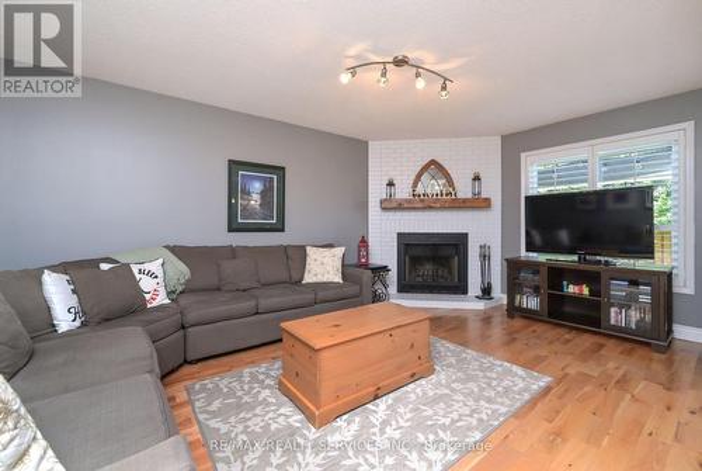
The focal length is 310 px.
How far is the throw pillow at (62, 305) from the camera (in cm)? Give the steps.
Edge pixels: (46, 269), (67, 331)
Real size ≈ 41.1 cm
Size in pixels = √((67 - 46)² + (331 - 269)²) = 65 px
Depth = focal length · real size / size in pixels = 310 · 41.1 / 65 = 196.0 cm
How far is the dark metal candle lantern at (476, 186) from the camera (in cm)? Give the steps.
Edge pixels: (476, 171), (476, 197)
Real size ≈ 36.6 cm
Size in pixels = 197 - 171 = 26 px
Depth = focal length · real size / size in pixels = 310 · 36.6 / 26 = 436.4 cm
